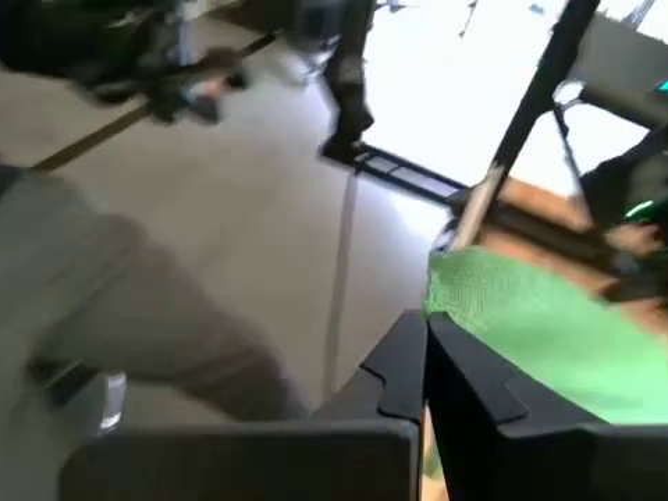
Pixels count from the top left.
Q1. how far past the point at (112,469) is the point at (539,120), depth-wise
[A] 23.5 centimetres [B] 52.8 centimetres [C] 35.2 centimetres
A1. B

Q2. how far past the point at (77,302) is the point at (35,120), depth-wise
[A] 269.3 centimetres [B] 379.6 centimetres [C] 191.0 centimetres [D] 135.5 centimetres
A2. D

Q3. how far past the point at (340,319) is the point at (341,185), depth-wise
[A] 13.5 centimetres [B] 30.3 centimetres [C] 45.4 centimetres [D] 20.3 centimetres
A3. C

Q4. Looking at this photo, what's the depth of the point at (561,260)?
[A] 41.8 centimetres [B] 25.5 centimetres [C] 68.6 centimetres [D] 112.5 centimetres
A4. C

